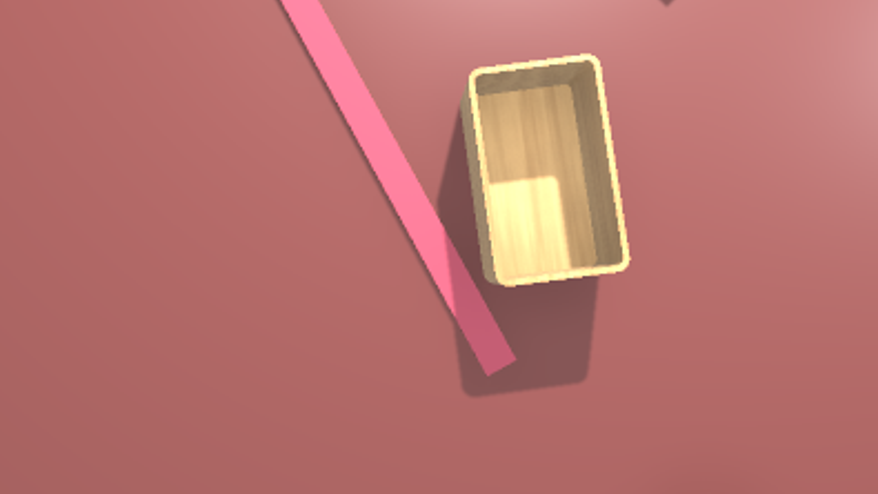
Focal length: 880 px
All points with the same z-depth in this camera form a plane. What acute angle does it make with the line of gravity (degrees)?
87

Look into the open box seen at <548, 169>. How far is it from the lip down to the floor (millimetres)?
64

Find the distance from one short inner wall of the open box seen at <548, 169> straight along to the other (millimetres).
112

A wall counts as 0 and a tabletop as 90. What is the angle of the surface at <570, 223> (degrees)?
90

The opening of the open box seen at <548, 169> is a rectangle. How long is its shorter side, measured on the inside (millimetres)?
65

